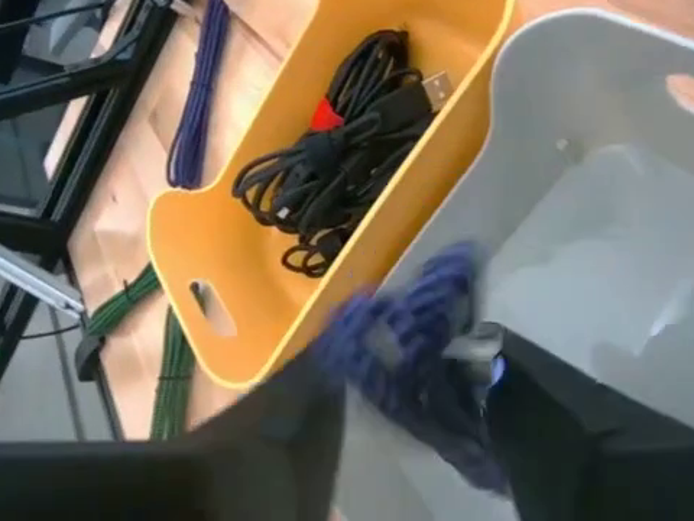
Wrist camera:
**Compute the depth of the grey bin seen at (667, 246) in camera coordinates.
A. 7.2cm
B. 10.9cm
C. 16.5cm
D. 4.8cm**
C

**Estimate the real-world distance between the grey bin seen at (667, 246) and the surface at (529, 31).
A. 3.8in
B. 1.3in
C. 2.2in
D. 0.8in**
A

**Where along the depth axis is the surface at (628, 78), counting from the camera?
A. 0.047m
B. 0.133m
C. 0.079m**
B

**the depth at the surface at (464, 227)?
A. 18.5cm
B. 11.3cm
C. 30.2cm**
A

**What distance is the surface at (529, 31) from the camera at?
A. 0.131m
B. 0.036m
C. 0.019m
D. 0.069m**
A

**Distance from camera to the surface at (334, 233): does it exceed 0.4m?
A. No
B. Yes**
A

